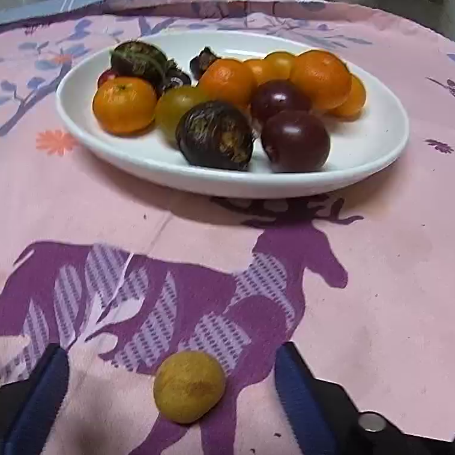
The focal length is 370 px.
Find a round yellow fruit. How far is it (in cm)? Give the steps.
Location: (189, 387)
Endpoints: (158, 409), (218, 361)
Size in pixels = √((218 - 158)² + (409 - 361)²) = 77 px
Physical size ≈ 2.6 cm
Distance from the camera = focal length · physical size / size in pixels = 370 · 2.6 / 77 = 12.5 cm
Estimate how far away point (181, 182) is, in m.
0.176
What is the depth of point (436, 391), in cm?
11.9
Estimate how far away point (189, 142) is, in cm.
18.5
